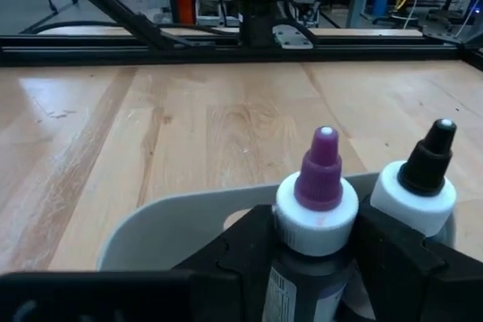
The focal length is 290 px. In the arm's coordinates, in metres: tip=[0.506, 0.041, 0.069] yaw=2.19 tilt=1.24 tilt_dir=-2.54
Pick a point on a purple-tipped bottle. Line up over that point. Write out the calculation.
Purple-tipped bottle: at (317, 198)
Going straight down, the gripper lands at: (312, 212)
Offset right in the image: about -0.001 m
Offset up in the image: about -0.012 m (measured parallel to the ground, though from here the point appears above the landing spot)
Image right, in the arm's axes = (cos(yaw), sin(yaw)) = (cos(2.19), sin(2.19)) = (-0.580, 0.814)
Image up, in the arm's axes = (-sin(yaw), cos(yaw)) = (-0.814, -0.580)
Move = offset right * image right + offset up * image up = -0.001 * (-0.580, 0.814) + (-0.012) * (-0.814, -0.580) = (0.010, 0.006) m
Target = tip + move = (0.506, 0.041) + (0.010, 0.006) = (0.516, 0.047) m
Distance to move = sqrt(0.010^2 + 0.006^2) = 0.012 m
Lined up before the move (within 0.02 m)? 0.012 < 0.02, so yes
